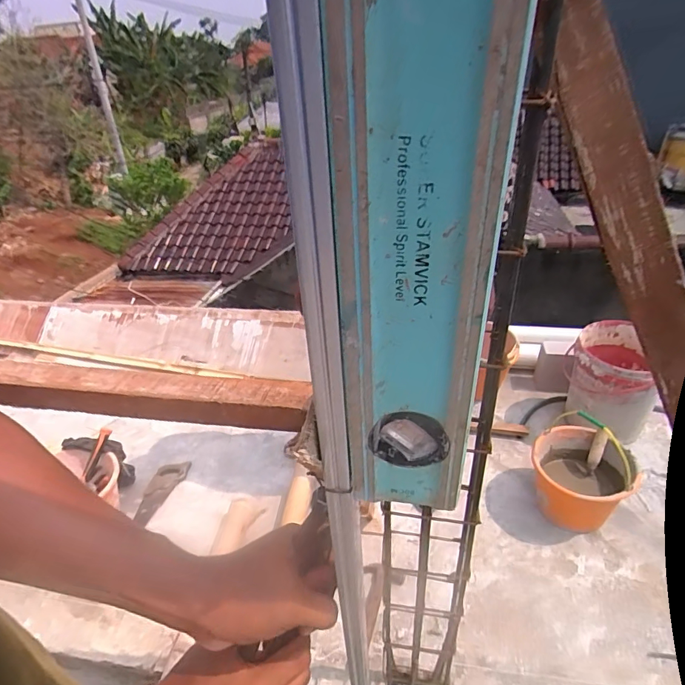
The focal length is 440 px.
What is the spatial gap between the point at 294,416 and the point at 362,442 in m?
0.103

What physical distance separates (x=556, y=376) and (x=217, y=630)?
1.903 m

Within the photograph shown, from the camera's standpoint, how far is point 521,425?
1.743 metres

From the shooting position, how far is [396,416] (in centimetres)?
22.1

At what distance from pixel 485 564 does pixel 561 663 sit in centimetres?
29.2

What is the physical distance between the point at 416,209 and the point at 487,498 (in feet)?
5.185

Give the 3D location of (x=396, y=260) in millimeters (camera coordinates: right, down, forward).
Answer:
(21, -32, 172)

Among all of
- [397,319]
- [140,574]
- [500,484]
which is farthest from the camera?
[500,484]

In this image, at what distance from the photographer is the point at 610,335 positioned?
5.626ft

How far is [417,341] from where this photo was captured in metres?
0.192

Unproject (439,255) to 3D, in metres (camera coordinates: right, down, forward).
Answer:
(0.037, -0.033, 0.167)

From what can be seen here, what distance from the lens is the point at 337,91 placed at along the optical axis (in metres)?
0.141

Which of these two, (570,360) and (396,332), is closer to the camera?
(396,332)

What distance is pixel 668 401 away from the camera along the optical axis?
1.516 feet

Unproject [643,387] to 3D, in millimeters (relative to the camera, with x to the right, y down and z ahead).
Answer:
(997, 148, 1455)

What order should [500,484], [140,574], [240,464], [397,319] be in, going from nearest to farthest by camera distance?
[397,319], [140,574], [500,484], [240,464]

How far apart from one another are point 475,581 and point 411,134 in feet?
4.707

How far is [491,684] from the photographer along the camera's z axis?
1061 mm

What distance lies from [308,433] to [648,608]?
1.443 m

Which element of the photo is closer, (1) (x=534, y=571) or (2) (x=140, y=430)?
(1) (x=534, y=571)

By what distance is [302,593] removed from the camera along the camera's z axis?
32.2 centimetres

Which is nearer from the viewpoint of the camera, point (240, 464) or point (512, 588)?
point (512, 588)

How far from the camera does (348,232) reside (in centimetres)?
16.5
